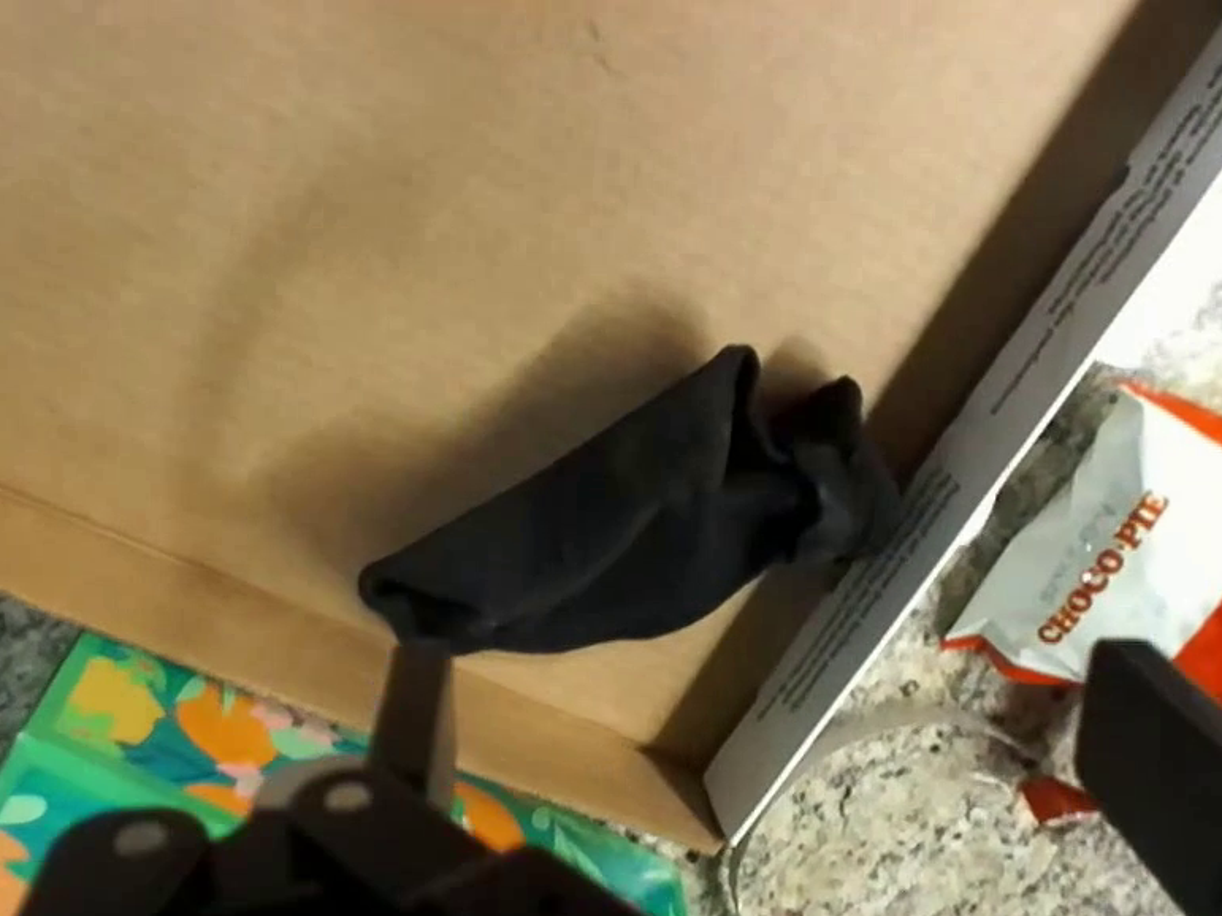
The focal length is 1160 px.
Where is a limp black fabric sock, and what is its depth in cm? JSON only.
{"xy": [717, 488], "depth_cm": 32.4}
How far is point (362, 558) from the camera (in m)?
0.36
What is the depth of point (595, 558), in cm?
31.5
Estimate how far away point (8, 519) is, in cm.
33.3
